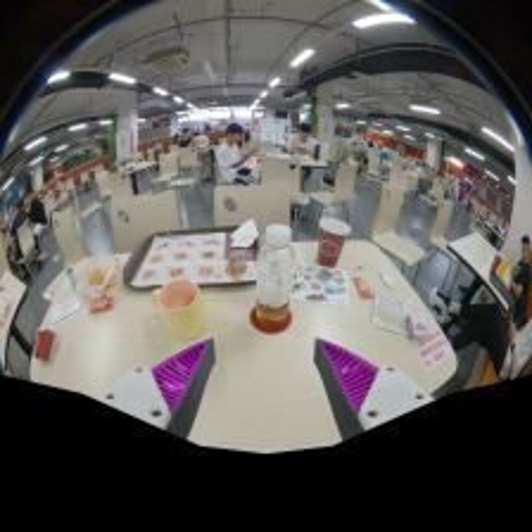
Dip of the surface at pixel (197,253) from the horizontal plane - 1 deg
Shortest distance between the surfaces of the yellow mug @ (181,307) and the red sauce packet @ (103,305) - 175 millimeters
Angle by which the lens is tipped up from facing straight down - 52 deg
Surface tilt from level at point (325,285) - 1 deg
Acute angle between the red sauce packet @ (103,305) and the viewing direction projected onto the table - 63 deg
